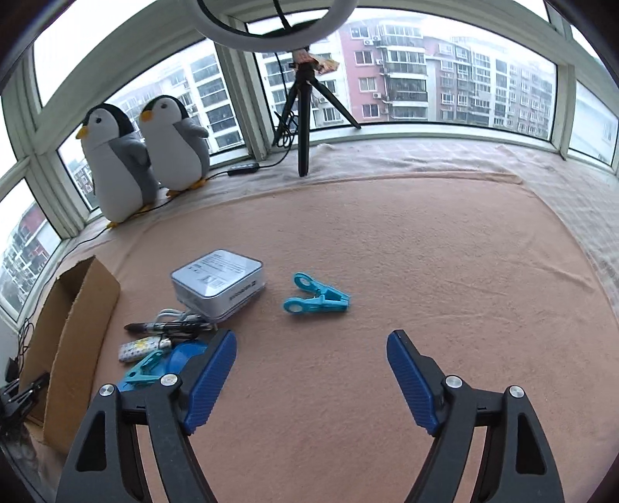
The surface at (x=224, y=174) and the surface at (x=498, y=302): distance? Answer in a sentence.
The straight-line distance between the surface at (x=224, y=174) and the surface at (x=498, y=302) is 50 centimetres.
The surface at (x=254, y=470) and the surface at (x=427, y=401): distance? Answer in a sentence.
The estimated distance from the surface at (x=427, y=401) to the surface at (x=254, y=470) is 13 centimetres.
Which is farther from the spot the photo was taken from, the surface at (x=427, y=401) or the surface at (x=216, y=428)? Answer in a sentence.
From the camera's viewpoint, the farther of the surface at (x=427, y=401) and the surface at (x=216, y=428) is the surface at (x=216, y=428).
Would you say the surface at (x=254, y=470) or the surface at (x=486, y=189) is farther from the camera? Answer in a sentence.
Seen from the camera, of the surface at (x=254, y=470) and the surface at (x=486, y=189) the further one is the surface at (x=486, y=189).
